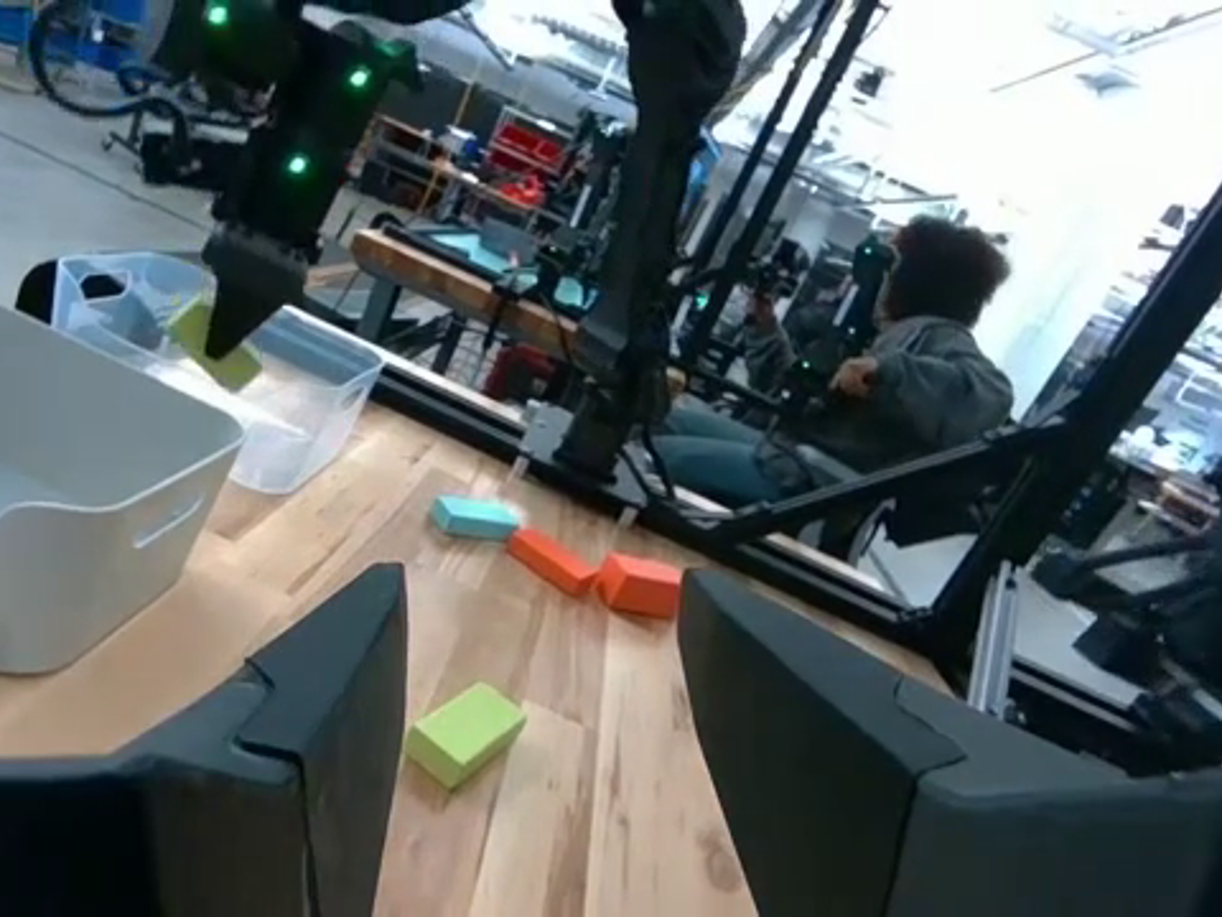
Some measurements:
Depth-wise, of the red-orange block near x=540, y=551 and the green block near x=467, y=729, the nearer is the green block.
Along the camera's viewing axis, the light blue cube is 572 mm out.
To fit around the green block near x=467, y=729, the fingers should spread 29 mm.
